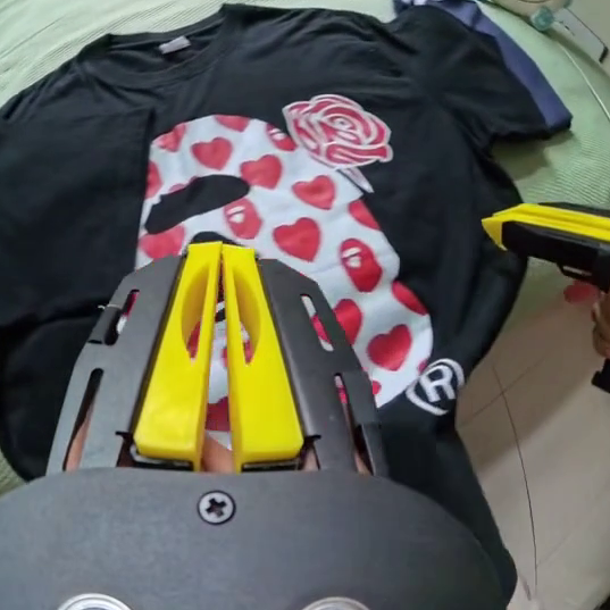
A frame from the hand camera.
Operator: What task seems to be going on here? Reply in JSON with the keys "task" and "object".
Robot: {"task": "folding", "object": "t-shirt"}
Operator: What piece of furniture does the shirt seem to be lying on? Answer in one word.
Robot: Bed
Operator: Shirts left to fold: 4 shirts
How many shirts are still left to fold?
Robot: 4 shirts are left.
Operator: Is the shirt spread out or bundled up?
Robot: The shirt is spread out mostly flat with its printed front facing up.
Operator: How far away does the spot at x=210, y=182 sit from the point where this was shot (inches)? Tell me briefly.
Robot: 12.4 inches from the camera.
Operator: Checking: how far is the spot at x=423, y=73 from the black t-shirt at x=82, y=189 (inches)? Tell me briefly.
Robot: ~19.3 inches
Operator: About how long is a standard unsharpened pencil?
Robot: A standard unsharpened pencil is about 19 centimetres long.
